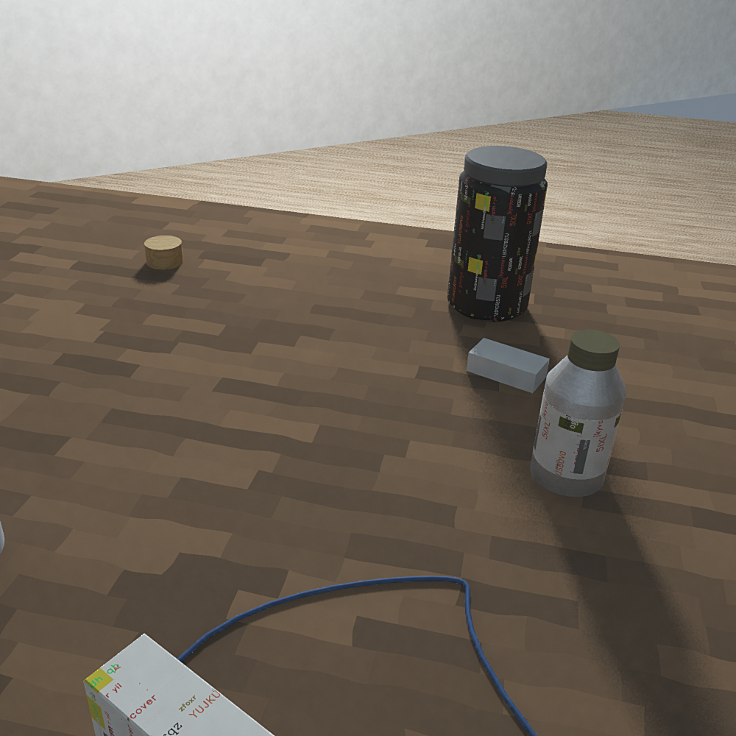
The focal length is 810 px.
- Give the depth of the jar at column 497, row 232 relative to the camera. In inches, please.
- 27.3 inches.
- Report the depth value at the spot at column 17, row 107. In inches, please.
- 123.5 inches.
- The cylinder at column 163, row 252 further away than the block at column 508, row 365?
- Yep.
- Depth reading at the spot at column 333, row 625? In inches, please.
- 17.4 inches.
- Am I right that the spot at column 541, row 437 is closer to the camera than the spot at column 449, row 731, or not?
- Nope.
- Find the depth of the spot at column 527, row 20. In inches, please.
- 163.7 inches.
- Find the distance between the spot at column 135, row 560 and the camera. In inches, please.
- 18.8 inches.
